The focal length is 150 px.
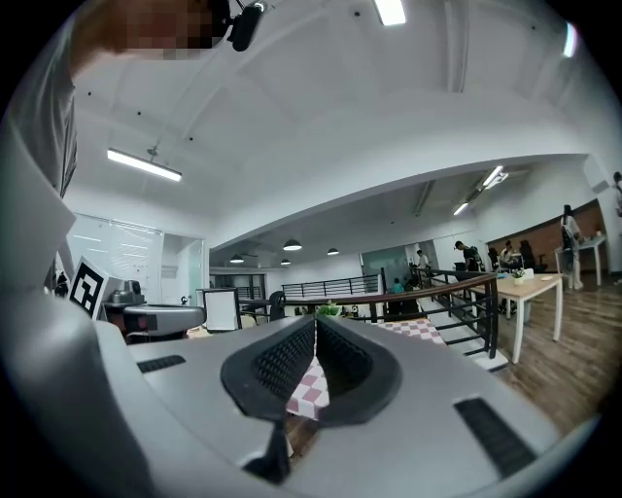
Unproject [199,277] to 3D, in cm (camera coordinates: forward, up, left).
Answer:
(284.3, -73.8, 265.2)

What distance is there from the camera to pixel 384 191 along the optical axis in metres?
1.579

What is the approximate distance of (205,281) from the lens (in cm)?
284.2

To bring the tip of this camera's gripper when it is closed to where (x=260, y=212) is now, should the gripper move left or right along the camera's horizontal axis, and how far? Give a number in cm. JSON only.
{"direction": "left", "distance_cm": 90.3}

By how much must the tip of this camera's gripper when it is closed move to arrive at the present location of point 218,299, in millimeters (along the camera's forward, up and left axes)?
(1205, -500, 991)

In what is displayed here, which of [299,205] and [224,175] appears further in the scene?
[224,175]

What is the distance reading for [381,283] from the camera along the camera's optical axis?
5891 mm

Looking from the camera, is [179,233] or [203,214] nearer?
[179,233]

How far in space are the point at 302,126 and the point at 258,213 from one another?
5.751 ft

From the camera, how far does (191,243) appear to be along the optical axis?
308.6cm

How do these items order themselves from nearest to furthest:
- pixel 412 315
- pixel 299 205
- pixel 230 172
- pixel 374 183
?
pixel 412 315, pixel 374 183, pixel 299 205, pixel 230 172

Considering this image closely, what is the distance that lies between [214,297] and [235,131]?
2733 mm

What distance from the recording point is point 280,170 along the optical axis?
2.306 meters

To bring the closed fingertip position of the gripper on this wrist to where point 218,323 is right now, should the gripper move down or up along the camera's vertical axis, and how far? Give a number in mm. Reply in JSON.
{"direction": "down", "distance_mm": 754}

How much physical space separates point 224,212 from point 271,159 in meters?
1.698

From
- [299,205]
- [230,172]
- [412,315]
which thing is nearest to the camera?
[412,315]

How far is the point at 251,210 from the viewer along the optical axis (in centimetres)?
253.7

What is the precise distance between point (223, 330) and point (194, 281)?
256.4 cm

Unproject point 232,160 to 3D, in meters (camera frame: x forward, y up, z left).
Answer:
(2.704, 1.862, 1.788)

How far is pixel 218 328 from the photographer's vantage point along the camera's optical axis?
1245mm

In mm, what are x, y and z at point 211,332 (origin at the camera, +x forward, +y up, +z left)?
(1227, -913, 1088)

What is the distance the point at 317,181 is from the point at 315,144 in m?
0.710

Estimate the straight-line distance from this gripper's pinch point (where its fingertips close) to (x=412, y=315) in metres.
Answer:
1.622

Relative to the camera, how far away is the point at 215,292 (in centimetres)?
132.3

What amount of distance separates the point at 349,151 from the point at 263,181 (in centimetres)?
159.4

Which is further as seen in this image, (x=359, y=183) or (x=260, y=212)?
(x=260, y=212)

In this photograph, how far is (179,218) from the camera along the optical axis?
2.599 meters
